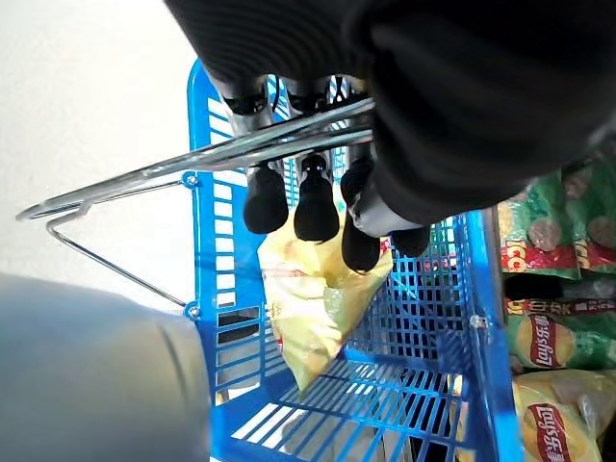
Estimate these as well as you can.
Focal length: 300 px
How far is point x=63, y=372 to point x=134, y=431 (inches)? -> ~1.9 inches
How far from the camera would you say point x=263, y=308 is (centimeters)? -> ~32.7 centimeters
